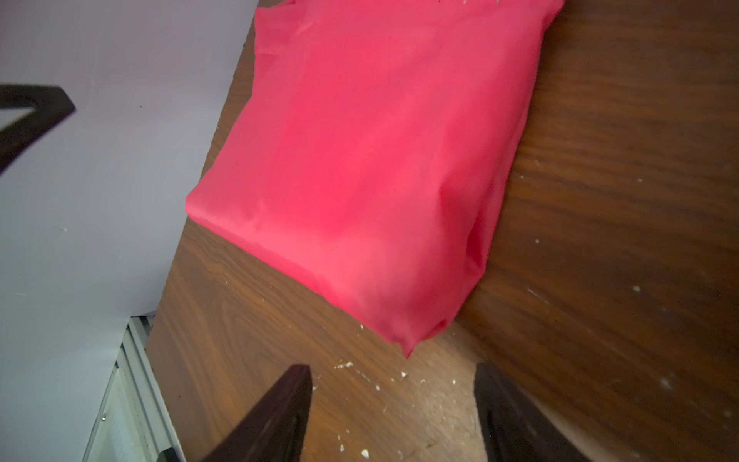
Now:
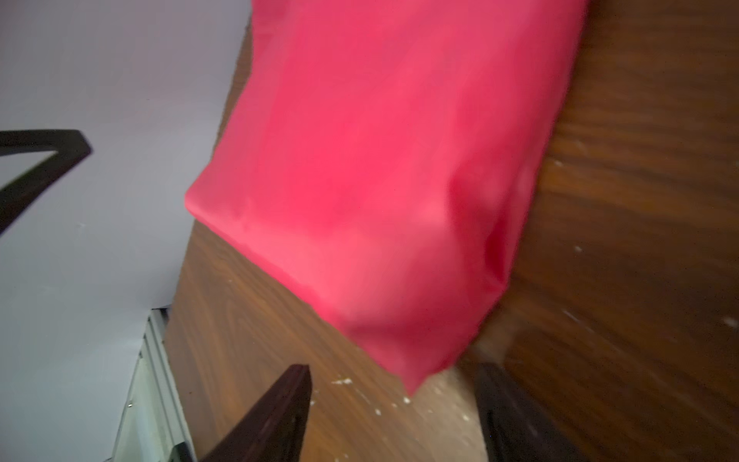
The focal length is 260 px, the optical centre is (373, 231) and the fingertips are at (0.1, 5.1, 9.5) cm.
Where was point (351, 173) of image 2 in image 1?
[356, 177]
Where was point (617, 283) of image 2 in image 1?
[564, 265]
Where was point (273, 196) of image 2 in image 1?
[283, 197]
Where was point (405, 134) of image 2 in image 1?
[402, 147]
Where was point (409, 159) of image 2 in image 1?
[406, 168]
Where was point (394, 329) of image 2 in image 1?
[396, 307]
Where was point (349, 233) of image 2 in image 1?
[357, 231]
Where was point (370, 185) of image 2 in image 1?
[373, 187]
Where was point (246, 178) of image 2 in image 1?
[256, 180]
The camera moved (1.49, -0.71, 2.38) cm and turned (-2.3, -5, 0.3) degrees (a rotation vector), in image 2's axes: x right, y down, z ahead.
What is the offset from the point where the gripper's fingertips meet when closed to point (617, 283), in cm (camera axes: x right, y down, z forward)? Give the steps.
In image 1: (564, 265)
Lens distortion: small
With the camera's turn undone = (564, 265) rotated by (2.3, 5, -0.3) degrees = (601, 255)
Parallax in y = 255 - 283 = -28 px
Pixels from centre = 255 - 231 = 24 px
Depth = (focal length · move down - pixels from centre · move ahead) / parallax = (260 · (-0.71) - 24 · 2.38) / (-28) = (-184.6 - 57.12) / (-28) = -241.72 / (-28) = 8.6 cm
Right of the camera = (x - centre x) · depth / focal length = (617 - 373) · 8.6 / 260 = 8.1 cm
Down from the camera = (y - centre y) · depth / focal length = (283 - 231) · 8.6 / 260 = 1.7 cm
From the fingertips = (right, down, depth) - fingertips = (8.1, 1.7, 8.6) - (0.1, 5.1, 9.5) = (8.0, -3.4, -0.9) cm
Would the fingertips close on that exact spot? no
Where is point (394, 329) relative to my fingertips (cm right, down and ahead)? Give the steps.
In image 1: (396, 307)
Lens distortion: small
With the camera's turn undone = (396, 307) rotated by (2.3, 5, -0.3) degrees = (419, 296)
Parallax in y = 296 - 329 = -33 px
Pixels from centre = 296 - 231 = 65 px
Depth = (focal length · move down - pixels from centre · move ahead) / parallax = (260 · (-0.71) - 65 · 2.38) / (-33) = (-184.6 - 154.7) / (-33) = -339.3 / (-33) = 10.3 cm
Right of the camera ≈ 0.8 cm
Down from the camera ≈ 3.6 cm
From the fingertips = (right, down, depth) - fingertips = (0.8, 3.6, 10.3) - (0.1, 5.1, 9.5) = (0.7, -1.5, 0.8) cm
Would the fingertips close on that exact spot? maybe
